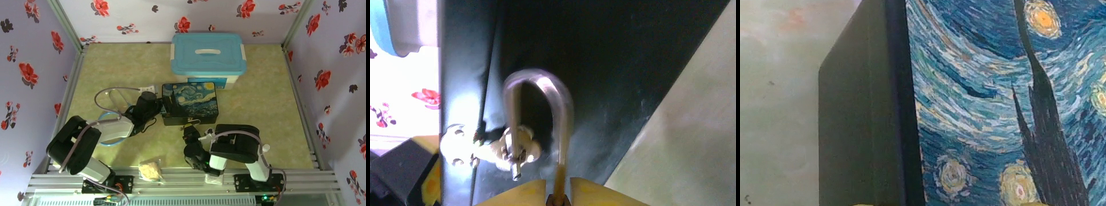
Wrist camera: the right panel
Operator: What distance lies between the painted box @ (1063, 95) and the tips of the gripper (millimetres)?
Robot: 53 mm.
